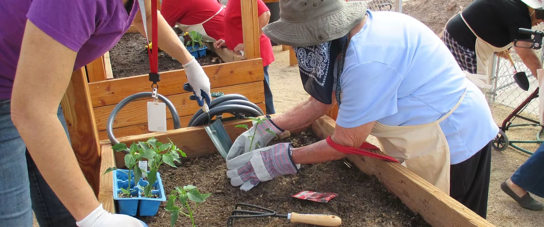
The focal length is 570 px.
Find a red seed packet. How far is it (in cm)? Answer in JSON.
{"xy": [315, 196], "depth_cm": 177.3}
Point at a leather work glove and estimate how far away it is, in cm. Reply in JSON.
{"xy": [261, 165], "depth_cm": 185.4}
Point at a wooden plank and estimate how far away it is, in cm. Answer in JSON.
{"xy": [176, 81], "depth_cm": 290.8}
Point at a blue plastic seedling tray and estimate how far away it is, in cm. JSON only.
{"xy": [140, 200], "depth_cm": 167.9}
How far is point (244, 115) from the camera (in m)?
2.263
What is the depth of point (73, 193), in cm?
133.4
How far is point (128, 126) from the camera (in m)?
2.886
